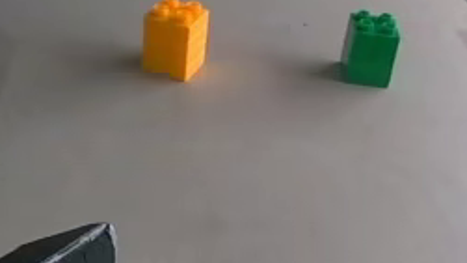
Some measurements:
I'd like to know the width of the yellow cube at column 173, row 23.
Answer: 3.8 centimetres wide.
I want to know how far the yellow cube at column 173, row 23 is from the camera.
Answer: It's 41.9 centimetres away.
